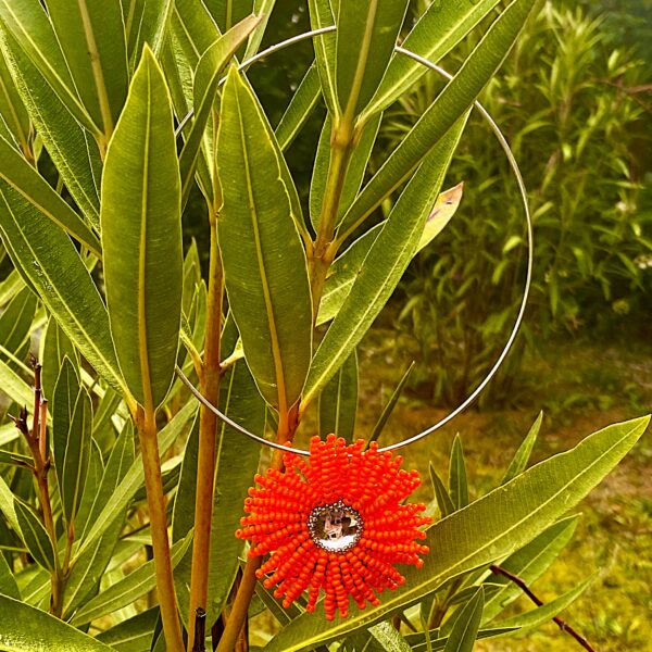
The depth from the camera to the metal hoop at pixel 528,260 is 396 mm.
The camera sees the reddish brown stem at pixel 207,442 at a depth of 407 mm.
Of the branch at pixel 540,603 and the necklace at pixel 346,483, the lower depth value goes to the necklace.
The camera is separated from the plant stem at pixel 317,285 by 404 mm.
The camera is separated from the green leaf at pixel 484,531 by 391 mm.
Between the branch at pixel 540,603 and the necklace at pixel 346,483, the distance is 184 mm.
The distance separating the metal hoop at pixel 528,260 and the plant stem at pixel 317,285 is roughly 66 mm.
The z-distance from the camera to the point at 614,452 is 383 mm.
